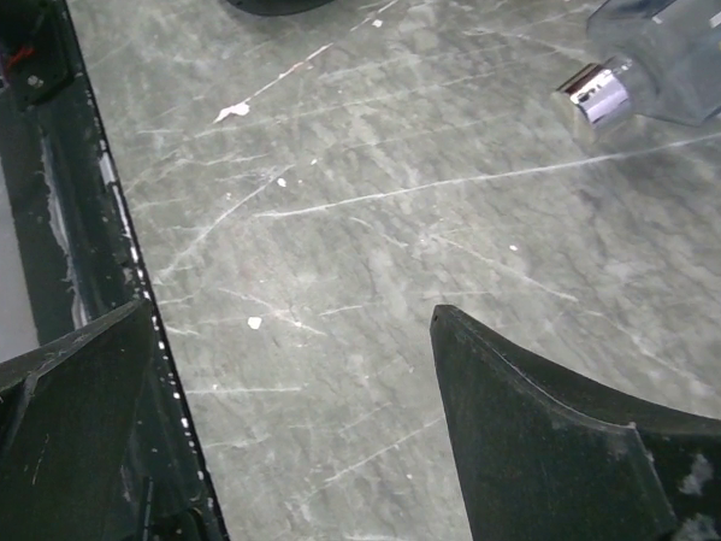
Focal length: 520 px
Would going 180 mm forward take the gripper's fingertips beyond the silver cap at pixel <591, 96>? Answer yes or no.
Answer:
yes
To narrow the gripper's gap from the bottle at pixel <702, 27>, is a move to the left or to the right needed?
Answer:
right
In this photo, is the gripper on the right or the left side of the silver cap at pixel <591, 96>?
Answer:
left
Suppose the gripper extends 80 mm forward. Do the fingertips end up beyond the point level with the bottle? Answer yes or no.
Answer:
no
